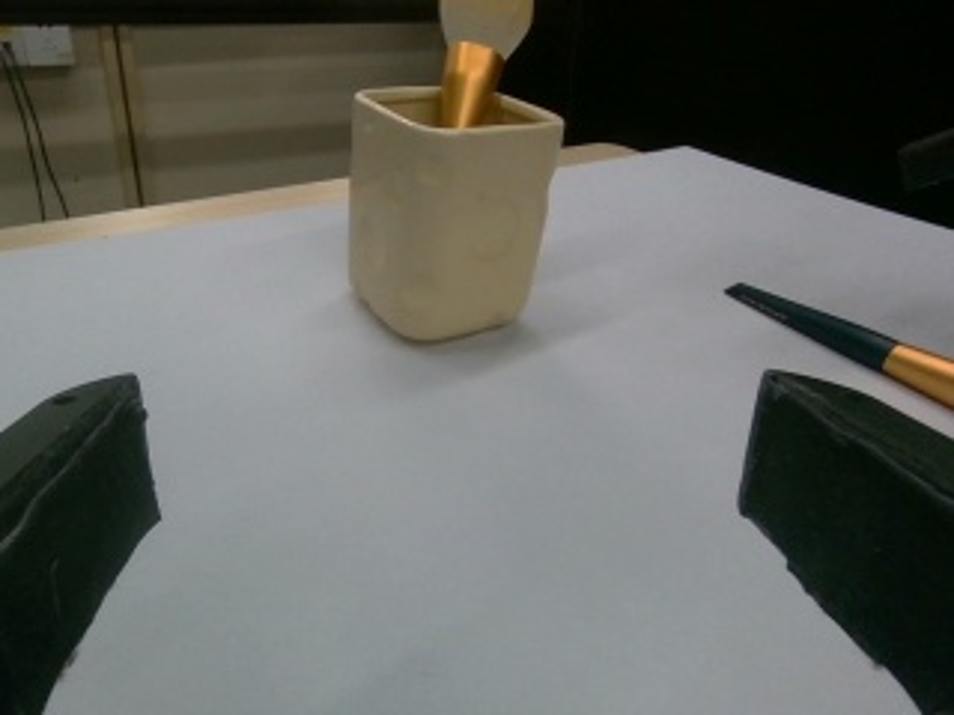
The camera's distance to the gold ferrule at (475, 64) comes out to 0.32 m.
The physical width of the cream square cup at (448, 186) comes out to 0.10 m.
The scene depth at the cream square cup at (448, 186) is 0.28 m.
